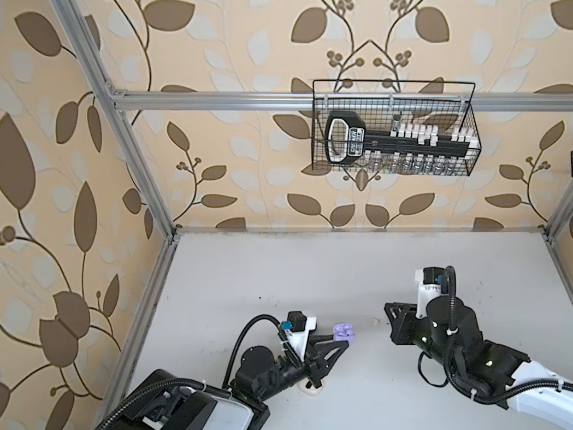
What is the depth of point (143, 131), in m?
1.013
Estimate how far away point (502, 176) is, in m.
1.108
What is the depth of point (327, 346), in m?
0.777
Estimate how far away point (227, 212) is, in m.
1.209
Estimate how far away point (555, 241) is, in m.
1.256
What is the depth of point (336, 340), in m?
0.801
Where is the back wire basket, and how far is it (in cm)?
(390, 128), 82.6 cm
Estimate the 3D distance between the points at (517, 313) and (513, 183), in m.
0.366
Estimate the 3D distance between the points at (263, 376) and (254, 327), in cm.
13.5
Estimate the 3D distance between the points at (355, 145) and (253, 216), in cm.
47.6
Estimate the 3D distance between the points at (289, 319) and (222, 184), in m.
0.571
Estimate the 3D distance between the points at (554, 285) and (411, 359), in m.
0.624
